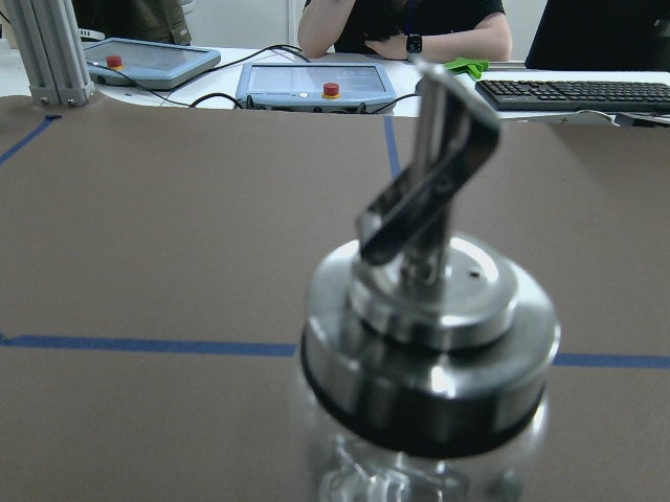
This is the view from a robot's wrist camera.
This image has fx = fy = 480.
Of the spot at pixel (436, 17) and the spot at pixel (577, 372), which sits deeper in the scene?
My answer is the spot at pixel (436, 17).
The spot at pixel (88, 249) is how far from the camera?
Depth: 38 cm.
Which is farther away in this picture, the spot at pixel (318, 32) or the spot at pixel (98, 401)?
the spot at pixel (318, 32)
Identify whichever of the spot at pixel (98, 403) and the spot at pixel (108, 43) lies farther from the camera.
The spot at pixel (108, 43).
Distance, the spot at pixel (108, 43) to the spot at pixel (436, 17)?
78 cm or so.
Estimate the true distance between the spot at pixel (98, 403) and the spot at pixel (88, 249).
Somewhere around 15 cm.
